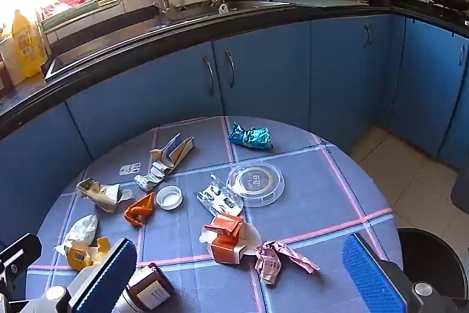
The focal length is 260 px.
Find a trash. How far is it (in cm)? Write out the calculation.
Pixel: (254, 138)
Endpoints: (230, 133), (270, 139)
Size in pixels = √((270 - 230)² + (139 - 133)²) = 40 px
Actual size ≈ 7.4 cm
Distance = focal length × actual size / size in pixels = 260 × 7.4 / 40 = 48.1 cm
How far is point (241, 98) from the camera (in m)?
0.73
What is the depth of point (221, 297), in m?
0.27
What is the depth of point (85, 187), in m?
0.37
